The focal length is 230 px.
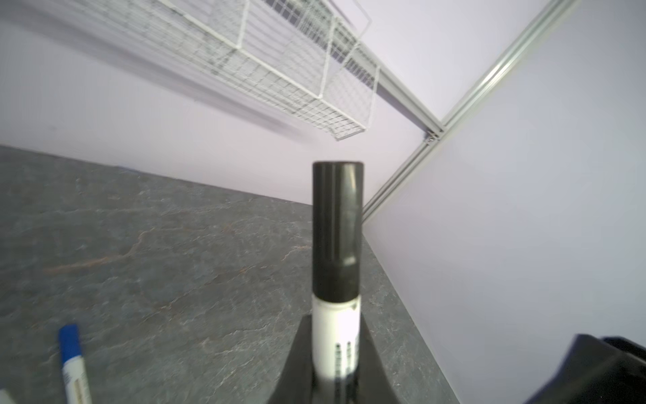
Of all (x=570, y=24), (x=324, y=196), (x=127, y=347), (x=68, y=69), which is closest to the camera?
(x=324, y=196)

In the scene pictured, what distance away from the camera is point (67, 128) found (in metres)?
0.345

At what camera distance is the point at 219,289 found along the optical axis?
36.9 centimetres

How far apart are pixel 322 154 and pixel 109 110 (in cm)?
41.2

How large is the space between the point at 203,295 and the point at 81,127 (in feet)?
1.010

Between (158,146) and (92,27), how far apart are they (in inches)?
6.68

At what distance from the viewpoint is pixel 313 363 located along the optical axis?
2.52 inches

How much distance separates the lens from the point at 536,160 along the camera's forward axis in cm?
56.7

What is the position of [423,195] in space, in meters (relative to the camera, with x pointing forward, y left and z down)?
(0.746, -0.314, -0.009)

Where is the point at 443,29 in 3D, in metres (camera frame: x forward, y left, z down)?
(0.487, -0.248, -0.339)

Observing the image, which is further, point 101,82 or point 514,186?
point 514,186

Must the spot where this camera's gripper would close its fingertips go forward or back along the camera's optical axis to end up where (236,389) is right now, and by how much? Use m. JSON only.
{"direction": "forward", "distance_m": 0.203}

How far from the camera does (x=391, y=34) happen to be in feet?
1.452

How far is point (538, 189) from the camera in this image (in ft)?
1.821

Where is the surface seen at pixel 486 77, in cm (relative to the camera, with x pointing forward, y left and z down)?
(64.1, -44.8, -31.9)

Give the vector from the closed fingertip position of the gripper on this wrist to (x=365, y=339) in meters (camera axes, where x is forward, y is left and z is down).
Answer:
(-0.024, -0.012, -0.010)

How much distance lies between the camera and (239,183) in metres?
0.545

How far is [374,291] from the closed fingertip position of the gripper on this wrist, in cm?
56.8

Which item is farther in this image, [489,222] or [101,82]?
[489,222]

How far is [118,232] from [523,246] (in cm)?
82.1

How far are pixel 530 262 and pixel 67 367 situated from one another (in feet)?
2.646

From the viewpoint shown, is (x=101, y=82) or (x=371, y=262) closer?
(x=101, y=82)

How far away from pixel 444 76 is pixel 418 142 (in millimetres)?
202

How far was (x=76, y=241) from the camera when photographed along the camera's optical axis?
11.73 inches

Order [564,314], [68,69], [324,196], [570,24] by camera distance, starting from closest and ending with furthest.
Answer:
[324,196]
[68,69]
[564,314]
[570,24]

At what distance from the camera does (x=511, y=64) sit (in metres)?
0.617

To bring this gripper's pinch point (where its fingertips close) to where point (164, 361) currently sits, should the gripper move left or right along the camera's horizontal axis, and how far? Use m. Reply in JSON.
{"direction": "left", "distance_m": 0.195}
